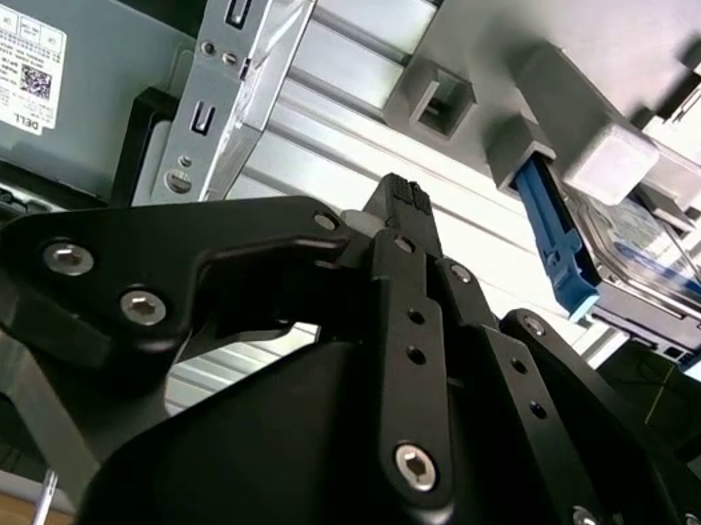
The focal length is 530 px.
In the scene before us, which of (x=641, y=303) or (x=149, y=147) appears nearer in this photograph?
(x=149, y=147)

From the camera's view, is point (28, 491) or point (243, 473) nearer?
point (243, 473)

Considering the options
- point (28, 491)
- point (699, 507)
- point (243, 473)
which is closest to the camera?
point (243, 473)

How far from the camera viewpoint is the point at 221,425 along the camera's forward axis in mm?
68

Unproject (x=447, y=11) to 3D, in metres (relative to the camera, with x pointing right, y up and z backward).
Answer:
(0.056, 0.145, -0.297)

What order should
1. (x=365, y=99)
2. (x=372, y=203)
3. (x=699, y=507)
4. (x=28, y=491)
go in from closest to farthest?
1. (x=699, y=507)
2. (x=372, y=203)
3. (x=365, y=99)
4. (x=28, y=491)

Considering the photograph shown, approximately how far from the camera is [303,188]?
14.87 inches

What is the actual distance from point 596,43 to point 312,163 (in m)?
0.192

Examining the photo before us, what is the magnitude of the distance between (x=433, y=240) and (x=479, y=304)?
2.6 cm

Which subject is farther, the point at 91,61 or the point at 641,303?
the point at 641,303

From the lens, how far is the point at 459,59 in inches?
12.29

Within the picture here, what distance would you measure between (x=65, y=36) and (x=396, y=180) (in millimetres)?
120

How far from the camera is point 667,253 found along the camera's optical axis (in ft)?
0.901

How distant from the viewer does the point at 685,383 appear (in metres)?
1.542

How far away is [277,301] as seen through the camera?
0.111 metres

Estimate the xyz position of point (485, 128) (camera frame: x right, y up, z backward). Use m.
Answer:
(0.088, 0.087, -0.336)

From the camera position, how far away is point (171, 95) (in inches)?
7.14

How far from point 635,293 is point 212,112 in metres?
0.184

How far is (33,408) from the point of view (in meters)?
0.073

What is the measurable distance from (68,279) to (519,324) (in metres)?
0.089

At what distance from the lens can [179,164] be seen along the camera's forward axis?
0.182 m

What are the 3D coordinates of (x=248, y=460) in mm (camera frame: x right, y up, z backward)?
(-12, -24, -65)

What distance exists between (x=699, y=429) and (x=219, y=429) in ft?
6.629
